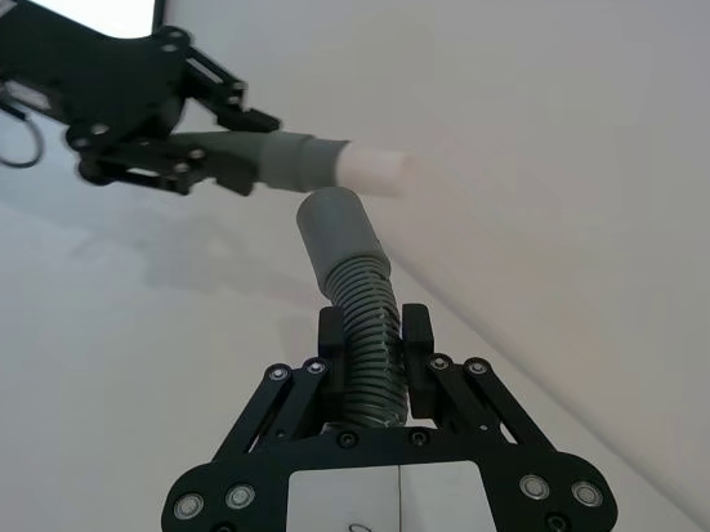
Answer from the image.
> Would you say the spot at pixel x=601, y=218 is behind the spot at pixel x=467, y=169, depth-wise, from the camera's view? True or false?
false
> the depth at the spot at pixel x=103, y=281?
about 37.8 centimeters
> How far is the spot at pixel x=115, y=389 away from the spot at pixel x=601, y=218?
about 33.3 centimeters
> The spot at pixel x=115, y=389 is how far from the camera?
about 31.8 centimeters
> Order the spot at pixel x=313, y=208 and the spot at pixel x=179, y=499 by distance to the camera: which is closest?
the spot at pixel x=179, y=499
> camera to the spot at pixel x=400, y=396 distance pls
about 15.9 centimeters
